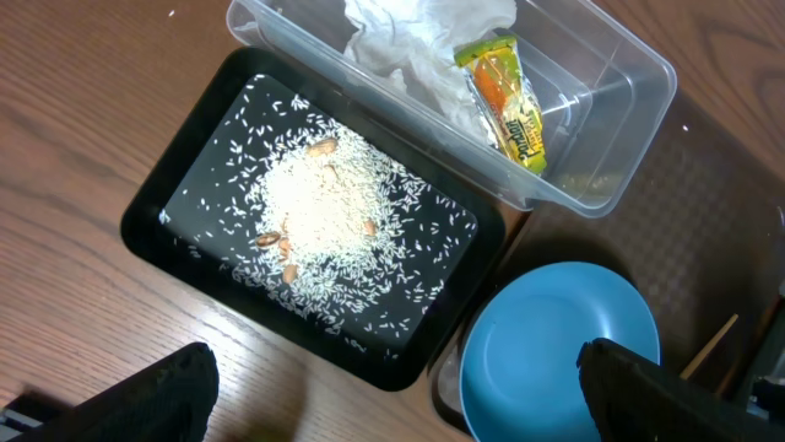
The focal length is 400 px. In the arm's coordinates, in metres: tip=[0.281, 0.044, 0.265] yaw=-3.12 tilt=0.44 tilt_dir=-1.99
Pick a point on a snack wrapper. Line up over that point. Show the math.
Snack wrapper: at (488, 62)
Spot straight below the gripper: (334, 241)
Error right in the picture ≈ 0.124 m
Error up in the picture ≈ 0.152 m
Picture right, in the arm's axes = (cos(yaw), sin(yaw)) = (cos(-3.12), sin(-3.12)) = (-1.000, -0.022)
Picture up, in the arm's axes = (-sin(yaw), cos(yaw)) = (0.022, -1.000)
Move = error right × picture right + error up × picture up = 0.124 × (-1.000, -0.022) + 0.152 × (0.022, -1.000) = (-0.121, -0.155) m
Target = tip + move = (0.281, 0.044) + (-0.121, -0.155) = (0.160, -0.111) m
Distance to move = √((-0.121)² + (-0.155)²) = 0.197 m
Lined up already (within 0.02 m)? 0.197 ≥ 0.02, so no
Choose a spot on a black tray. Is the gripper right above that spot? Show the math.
Black tray: at (156, 244)
Spot straight below the gripper: (334, 241)
Error right in the picture ≈ -0.148 m
Error up in the picture ≈ -0.002 m
Picture right, in the arm's axes = (cos(yaw), sin(yaw)) = (cos(-3.12), sin(-3.12)) = (-1.000, -0.022)
Picture up, in the arm's axes = (-sin(yaw), cos(yaw)) = (0.022, -1.000)
Move = error right × picture right + error up × picture up = -0.148 × (-1.000, -0.022) + (-0.002) × (0.022, -1.000) = (0.148, 0.005) m
Target = tip + move = (0.281, 0.044) + (0.148, 0.005) = (0.429, 0.049) m
Distance to move = √(0.148² + 0.005²) = 0.148 m
Lined up (within 0.02 m)? 0.148 ≥ 0.02, so no
